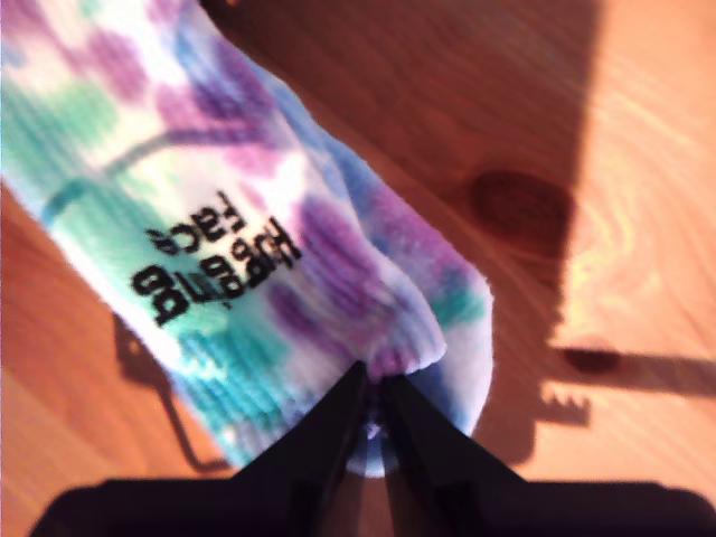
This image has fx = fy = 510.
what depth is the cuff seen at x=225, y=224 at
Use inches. Depth: 4.8 in.
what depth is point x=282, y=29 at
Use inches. Depth: 5.6 in.
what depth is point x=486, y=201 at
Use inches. Depth: 5.4 in.
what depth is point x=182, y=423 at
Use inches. Depth: 6.6 in.
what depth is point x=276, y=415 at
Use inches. Depth: 4.7 in.
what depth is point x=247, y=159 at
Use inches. Depth: 4.7 in.
